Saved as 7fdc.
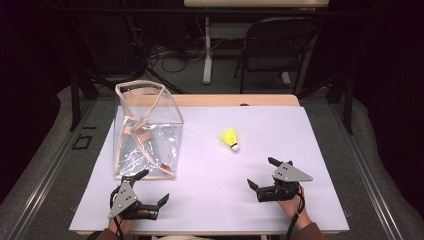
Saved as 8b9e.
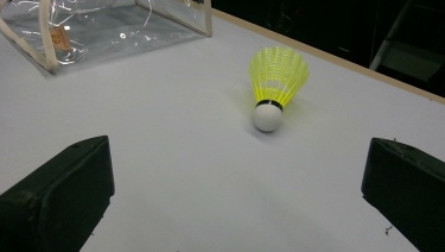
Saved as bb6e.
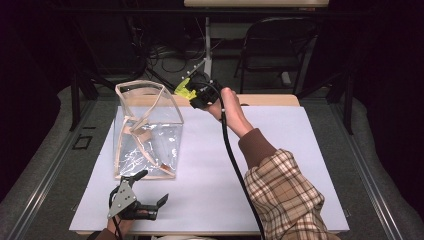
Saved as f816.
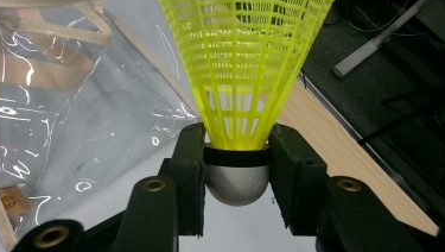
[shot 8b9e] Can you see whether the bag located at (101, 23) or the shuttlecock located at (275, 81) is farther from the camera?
Ranking the bag located at (101, 23) and the shuttlecock located at (275, 81) by depth, the farther comes out as the bag.
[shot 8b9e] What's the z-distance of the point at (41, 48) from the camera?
The point at (41, 48) is at a depth of 32.0 cm.
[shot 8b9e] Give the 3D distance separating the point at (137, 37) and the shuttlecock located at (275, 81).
The point at (137, 37) and the shuttlecock located at (275, 81) sit about 24.3 cm from each other.
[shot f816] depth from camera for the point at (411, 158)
The image puts the point at (411, 158) at a depth of 124.4 cm.
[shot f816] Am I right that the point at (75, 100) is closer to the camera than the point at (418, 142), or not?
Yes
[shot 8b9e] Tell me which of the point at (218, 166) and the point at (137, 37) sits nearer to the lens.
Comparing how far the point at (218, 166) and the point at (137, 37) are from the camera, the nearer is the point at (218, 166).
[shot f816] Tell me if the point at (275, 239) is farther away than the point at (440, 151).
No
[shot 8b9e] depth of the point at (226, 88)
Looking through the camera, the point at (226, 88) is about 30.6 cm away.
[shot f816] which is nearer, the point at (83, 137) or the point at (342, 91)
Comparing the point at (83, 137) and the point at (342, 91), the smaller distance from the camera belongs to the point at (83, 137).
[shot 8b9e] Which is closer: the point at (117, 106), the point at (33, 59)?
Between the point at (117, 106) and the point at (33, 59), the one that comes first in depth is the point at (117, 106).
